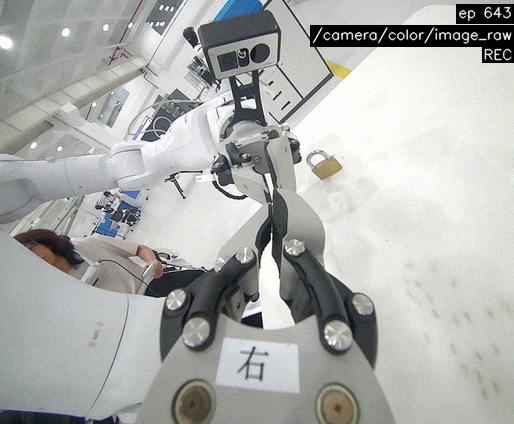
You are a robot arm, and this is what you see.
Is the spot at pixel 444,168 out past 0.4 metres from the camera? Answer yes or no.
No
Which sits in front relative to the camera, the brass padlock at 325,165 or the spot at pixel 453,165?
The spot at pixel 453,165
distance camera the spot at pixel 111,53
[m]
4.93 metres
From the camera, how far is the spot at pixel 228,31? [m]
0.15 metres
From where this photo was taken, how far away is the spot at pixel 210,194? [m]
3.08 metres
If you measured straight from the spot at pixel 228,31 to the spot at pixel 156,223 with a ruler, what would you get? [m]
5.19 metres
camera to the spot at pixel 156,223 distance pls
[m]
4.61 metres
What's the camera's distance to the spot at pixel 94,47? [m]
4.40 metres
